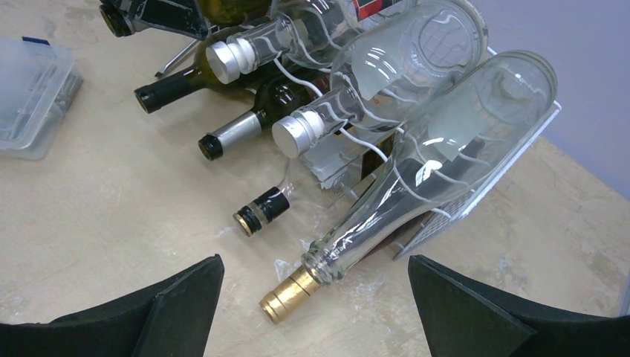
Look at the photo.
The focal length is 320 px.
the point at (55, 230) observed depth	13 in.
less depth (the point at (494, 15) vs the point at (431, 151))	The point at (431, 151).
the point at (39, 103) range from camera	14 in.
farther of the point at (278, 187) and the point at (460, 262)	The point at (460, 262).
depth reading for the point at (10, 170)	14 in.
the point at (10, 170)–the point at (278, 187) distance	12 in.
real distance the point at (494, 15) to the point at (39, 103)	24 in.
